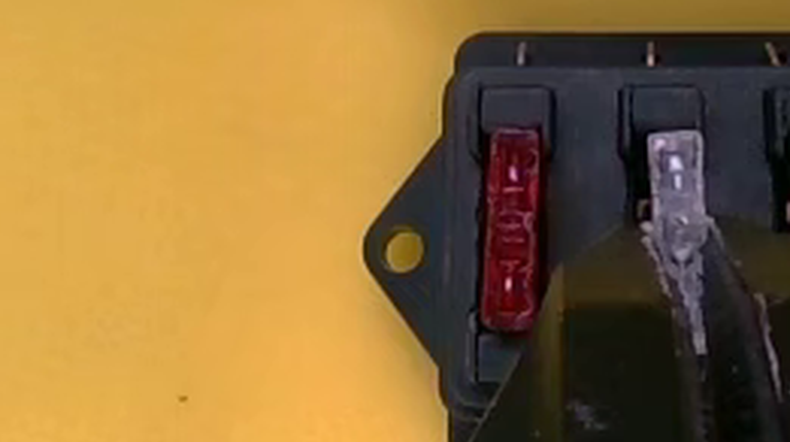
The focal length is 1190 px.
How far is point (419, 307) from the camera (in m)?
0.143
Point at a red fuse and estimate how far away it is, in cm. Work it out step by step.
Location: (510, 231)
Edge pixels: (510, 128), (510, 334)
Span in the image = 334 − 128 = 206 px
True span ≈ 2.2 cm
Distance = focal length × true span / span in the image = 1190 × 2.2 / 206 = 12.7 cm
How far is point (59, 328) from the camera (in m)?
0.150
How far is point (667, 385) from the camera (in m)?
0.069
